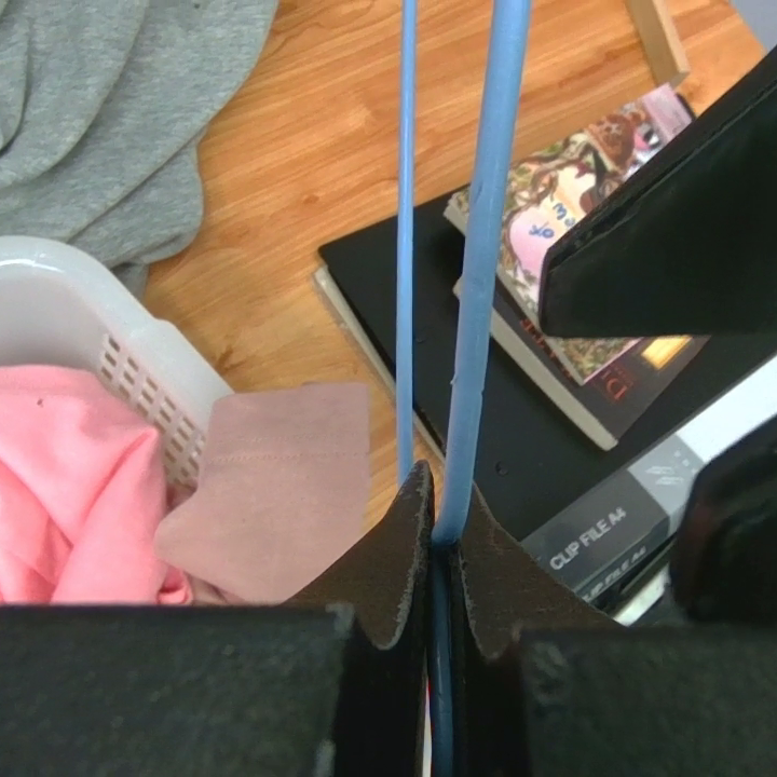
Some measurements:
Prompt: So is the white basket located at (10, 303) left of the fingers, or right of them?
Response: Left

Prompt: how far is the pink fabric located at (264, 525) in front of gripper along the direction its pointing
Response: 3.7 centimeters

Prompt: How much do the fingers need to go left or right to get in line with the pink fabric located at (264, 525)?
Response: Left: 6.0 centimeters

